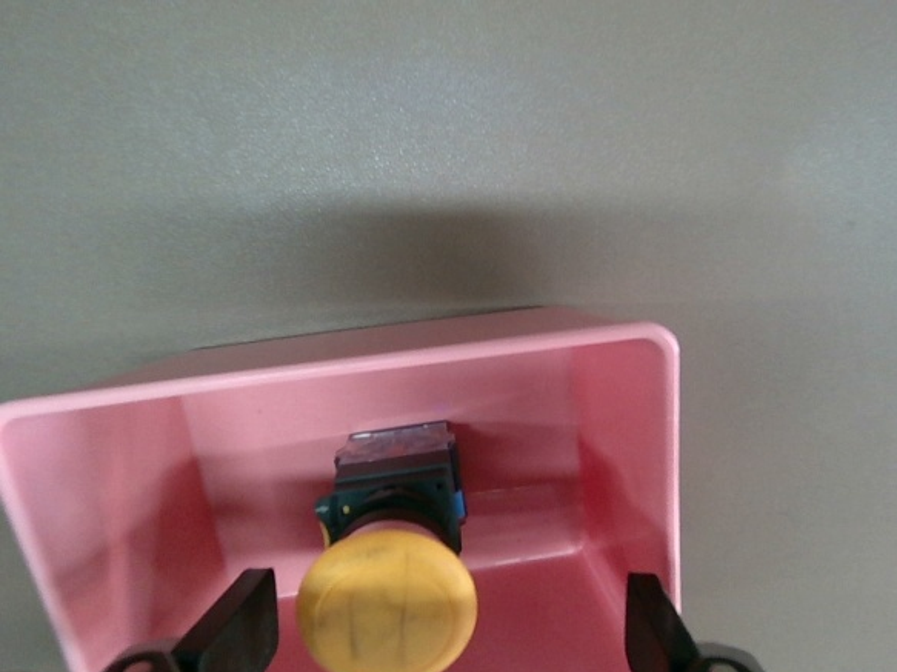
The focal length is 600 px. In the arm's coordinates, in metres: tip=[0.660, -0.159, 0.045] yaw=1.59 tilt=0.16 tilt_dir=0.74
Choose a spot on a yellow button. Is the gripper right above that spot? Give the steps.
Yellow button: pixel (386, 612)
Going straight down, the gripper lands at: (449, 509)
Offset right in the image ≈ -0.017 m
Offset up in the image ≈ 0.018 m (measured parallel to the ground, though from here the point appears below the landing spot)
Image right, in the arm's axes = (cos(yaw), sin(yaw)) = (cos(1.59), sin(1.59)) = (-0.019, 1.000)
Image up, in the arm's axes = (-sin(yaw), cos(yaw)) = (-1.000, -0.019)
Move = offset right · image right + offset up · image up = -0.017 · (-0.019, 1.000) + 0.018 · (-1.000, -0.019) = (-0.018, -0.017) m
Target = tip + move = (0.660, -0.159) + (-0.018, -0.017) = (0.642, -0.176) m
Length of the move = √((-0.018)² + (-0.017)²) = 0.025 m
Lined up (within 0.02 m)? 0.025 ≥ 0.02, so no
